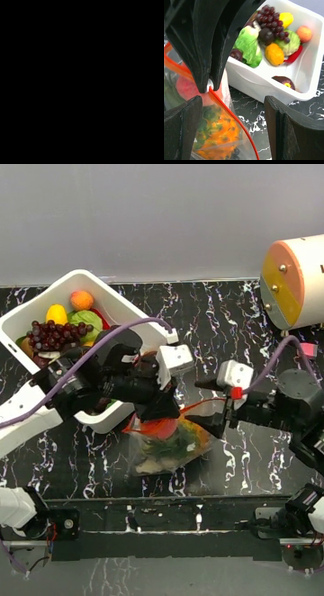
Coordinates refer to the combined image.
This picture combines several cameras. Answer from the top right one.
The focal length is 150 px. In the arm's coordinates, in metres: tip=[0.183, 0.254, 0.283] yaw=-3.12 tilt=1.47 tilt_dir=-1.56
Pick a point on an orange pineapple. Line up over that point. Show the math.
Orange pineapple: pixel (223, 133)
Going straight down, the gripper lands at: (222, 125)
Offset right in the image ≈ 0.003 m
Offset up in the image ≈ -0.009 m
Image right, in the arm's axes = (cos(yaw), sin(yaw)) = (cos(-3.12), sin(-3.12)) = (-1.000, -0.022)
Image up, in the arm's axes = (-sin(yaw), cos(yaw)) = (0.022, -1.000)
Move = offset right × image right + offset up × image up = 0.003 × (-1.000, -0.022) + (-0.009) × (0.022, -1.000) = (-0.003, 0.009) m
New position = tip + move = (0.183, 0.254) + (-0.003, 0.009) = (0.180, 0.263) m
Distance to move = √((-0.003)² + 0.009²) = 0.009 m
Lined up to begin with (within 0.02 m)? 0.009 < 0.02, so yes
